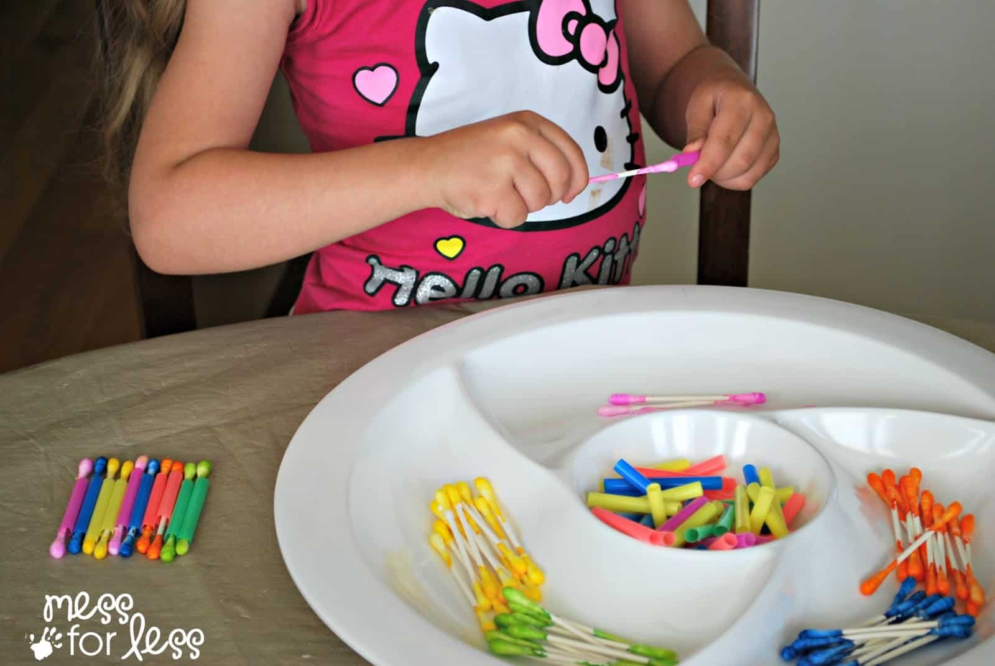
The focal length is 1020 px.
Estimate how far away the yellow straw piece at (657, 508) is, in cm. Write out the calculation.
Endpoints: (651, 483), (662, 525)
True size ≈ 2.5 cm
Size in pixels = sqrt((662 - 651)^2 + (525 - 483)^2) = 43 px
Distance from the camera = focal length * true size / size in pixels = 1020 * 2.5 / 43 = 59.3 cm
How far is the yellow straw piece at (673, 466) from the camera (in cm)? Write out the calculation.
Endpoints: (650, 469), (690, 462)
True size ≈ 2.5 cm
Size in pixels = sqrt((690 - 650)^2 + (469 - 462)^2) = 41 px
Distance from the camera = focal length * true size / size in pixels = 1020 * 2.5 / 41 = 62.2 cm
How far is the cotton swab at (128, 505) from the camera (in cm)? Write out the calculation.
Endpoints: (143, 455), (111, 555)
True size ≈ 6.0 cm
Size in pixels = sqrt((143 - 111)^2 + (555 - 455)^2) = 105 px
Distance from the camera = focal length * true size / size in pixels = 1020 * 6.0 / 105 = 58.3 cm
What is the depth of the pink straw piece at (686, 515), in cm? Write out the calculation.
Endpoints: (664, 531), (705, 496)
True size ≈ 3.1 cm
Size in pixels = sqrt((705 - 664)^2 + (531 - 496)^2) = 54 px
Distance from the camera = focal length * true size / size in pixels = 1020 * 3.1 / 54 = 58.6 cm
